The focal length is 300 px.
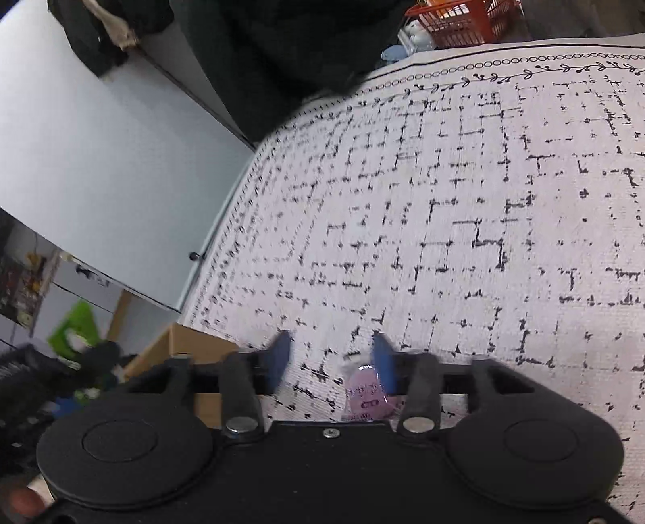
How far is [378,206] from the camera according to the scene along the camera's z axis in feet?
0.883

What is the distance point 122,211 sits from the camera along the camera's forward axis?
1.027 metres

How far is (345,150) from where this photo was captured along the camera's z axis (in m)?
0.331

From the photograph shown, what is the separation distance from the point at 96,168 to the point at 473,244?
1338 millimetres

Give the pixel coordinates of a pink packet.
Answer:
(365,397)

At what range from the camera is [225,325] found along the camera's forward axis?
1.132 ft

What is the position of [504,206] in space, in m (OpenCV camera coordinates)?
(0.128, -0.044, 0.193)

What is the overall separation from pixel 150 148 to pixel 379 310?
4.333 feet

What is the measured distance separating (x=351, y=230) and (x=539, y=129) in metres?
0.199

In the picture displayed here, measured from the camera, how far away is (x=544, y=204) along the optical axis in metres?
0.171

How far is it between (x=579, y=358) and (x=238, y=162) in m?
1.581

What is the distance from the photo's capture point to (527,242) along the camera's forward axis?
0.561 ft

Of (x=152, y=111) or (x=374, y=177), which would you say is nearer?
(x=374, y=177)

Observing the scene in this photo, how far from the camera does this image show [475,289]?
184mm

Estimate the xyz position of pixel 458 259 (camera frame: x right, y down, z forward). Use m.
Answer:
(0.091, -0.005, 0.201)

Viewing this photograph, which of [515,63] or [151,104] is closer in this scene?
[515,63]

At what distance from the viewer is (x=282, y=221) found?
0.351m

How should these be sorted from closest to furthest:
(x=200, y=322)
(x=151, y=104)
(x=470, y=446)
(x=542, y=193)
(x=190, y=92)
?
(x=470, y=446) → (x=542, y=193) → (x=200, y=322) → (x=151, y=104) → (x=190, y=92)
